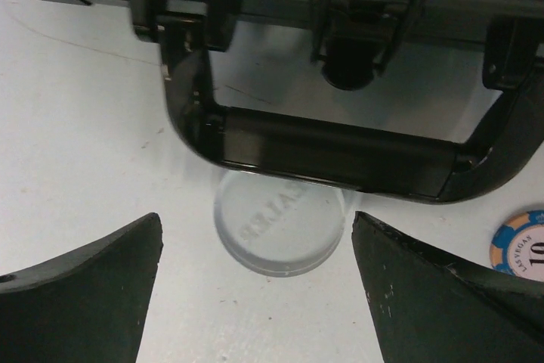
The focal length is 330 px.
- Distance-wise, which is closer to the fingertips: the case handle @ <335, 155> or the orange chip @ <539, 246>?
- The case handle
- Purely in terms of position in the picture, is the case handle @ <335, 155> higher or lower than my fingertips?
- Higher
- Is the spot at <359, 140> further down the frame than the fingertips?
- No
